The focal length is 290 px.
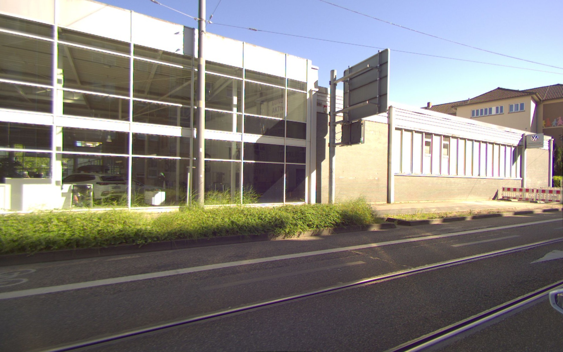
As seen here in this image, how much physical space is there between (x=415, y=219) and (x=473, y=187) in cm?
1556

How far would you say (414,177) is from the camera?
1888 cm

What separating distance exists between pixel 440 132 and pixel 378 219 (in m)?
13.7

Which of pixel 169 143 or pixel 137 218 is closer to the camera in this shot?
pixel 137 218

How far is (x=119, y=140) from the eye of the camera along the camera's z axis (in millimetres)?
33468

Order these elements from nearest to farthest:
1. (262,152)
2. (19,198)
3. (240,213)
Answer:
(240,213)
(19,198)
(262,152)

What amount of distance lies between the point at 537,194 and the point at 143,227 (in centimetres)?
3241

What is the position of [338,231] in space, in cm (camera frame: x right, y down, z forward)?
(164, 151, 856)

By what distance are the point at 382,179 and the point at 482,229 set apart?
27.7 ft

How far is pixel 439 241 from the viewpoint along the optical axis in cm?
700

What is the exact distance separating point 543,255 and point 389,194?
11638 mm

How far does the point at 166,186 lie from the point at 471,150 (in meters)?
22.5

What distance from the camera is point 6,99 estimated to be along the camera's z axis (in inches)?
753

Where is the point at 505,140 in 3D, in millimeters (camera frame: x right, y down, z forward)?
(19181, -3158, 25009)

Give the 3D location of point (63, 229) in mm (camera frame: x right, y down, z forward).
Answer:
(-4277, 951, 5604)

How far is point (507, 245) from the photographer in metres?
6.80

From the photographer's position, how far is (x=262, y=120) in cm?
1706

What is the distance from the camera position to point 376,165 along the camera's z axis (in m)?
17.0

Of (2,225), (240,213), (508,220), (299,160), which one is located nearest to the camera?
(2,225)

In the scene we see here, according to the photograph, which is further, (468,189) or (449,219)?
(468,189)

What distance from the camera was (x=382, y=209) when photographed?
512 inches

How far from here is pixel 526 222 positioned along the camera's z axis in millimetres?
10562

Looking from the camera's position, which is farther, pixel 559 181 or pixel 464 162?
pixel 559 181
